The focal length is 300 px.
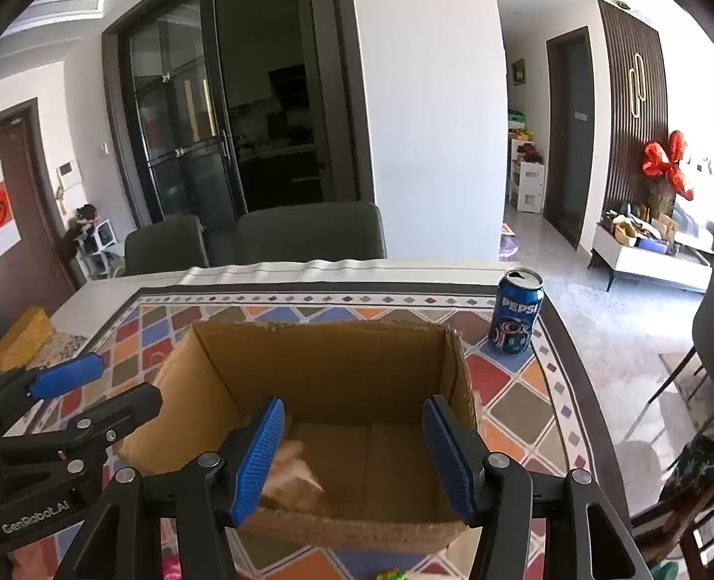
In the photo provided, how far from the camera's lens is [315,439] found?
294mm

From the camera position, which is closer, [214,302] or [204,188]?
[214,302]

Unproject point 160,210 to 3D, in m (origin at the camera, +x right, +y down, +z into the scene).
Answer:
(-1.271, -0.554, 1.624)

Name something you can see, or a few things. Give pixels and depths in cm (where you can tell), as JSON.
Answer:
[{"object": "blue Pepsi can", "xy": [516, 315], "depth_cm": 34.1}, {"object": "blurred beige packet", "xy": [295, 467]}, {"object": "open cardboard box", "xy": [329, 364], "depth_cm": 25.3}]

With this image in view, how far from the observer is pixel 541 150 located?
8.855ft

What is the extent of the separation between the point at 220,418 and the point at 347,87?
1304mm

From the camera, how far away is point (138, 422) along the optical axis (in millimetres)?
101

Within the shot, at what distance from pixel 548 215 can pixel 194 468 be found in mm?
3681

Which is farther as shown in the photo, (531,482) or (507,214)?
(507,214)

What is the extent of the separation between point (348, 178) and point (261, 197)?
7.616 ft

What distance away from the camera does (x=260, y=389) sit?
28.8 centimetres

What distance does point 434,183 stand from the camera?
1246 millimetres

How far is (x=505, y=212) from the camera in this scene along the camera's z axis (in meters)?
3.028

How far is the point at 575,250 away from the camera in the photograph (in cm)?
220.7

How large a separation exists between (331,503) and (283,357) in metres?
0.147

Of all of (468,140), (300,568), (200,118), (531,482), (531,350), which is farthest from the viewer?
(200,118)

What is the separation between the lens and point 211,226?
1.683 metres

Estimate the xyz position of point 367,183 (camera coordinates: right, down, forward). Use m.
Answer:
(0.045, -0.474, 1.289)
